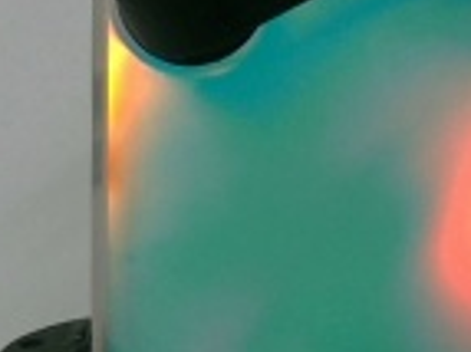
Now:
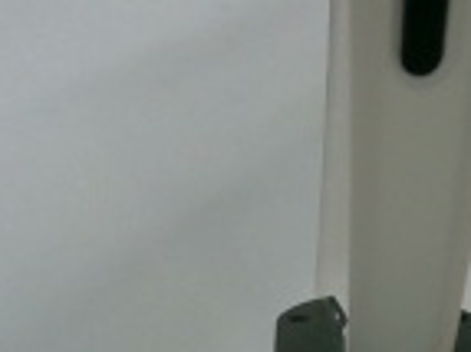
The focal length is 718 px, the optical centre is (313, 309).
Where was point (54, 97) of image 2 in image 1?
out of view
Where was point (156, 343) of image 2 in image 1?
out of view
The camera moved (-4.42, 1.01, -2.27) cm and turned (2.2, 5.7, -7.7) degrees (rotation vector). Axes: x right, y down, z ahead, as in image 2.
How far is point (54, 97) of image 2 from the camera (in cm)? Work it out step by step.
Same point in image 1: out of view, so can't triangulate
Depth ≈ 27.3 cm
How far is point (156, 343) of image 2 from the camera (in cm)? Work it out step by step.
Same point in image 1: out of view, so can't triangulate
Depth ≈ 21.3 cm
